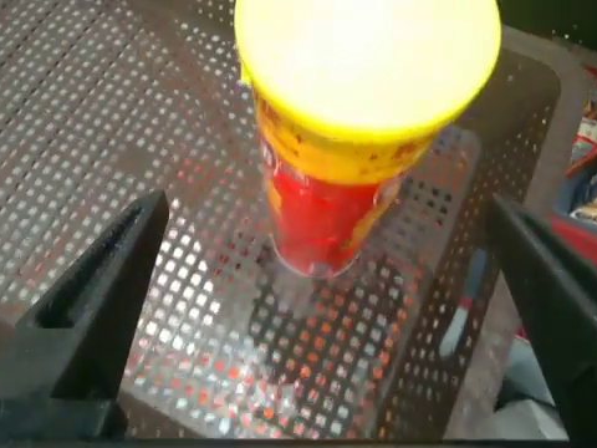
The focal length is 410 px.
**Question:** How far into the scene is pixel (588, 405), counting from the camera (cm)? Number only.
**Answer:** 8.2

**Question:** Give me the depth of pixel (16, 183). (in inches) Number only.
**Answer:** 12.0

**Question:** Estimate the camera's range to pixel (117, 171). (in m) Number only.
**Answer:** 0.312

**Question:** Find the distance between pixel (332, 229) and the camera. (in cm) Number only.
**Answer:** 17.1

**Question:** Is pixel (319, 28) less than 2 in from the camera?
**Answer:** No.

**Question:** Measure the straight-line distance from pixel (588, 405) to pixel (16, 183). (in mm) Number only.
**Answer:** 361

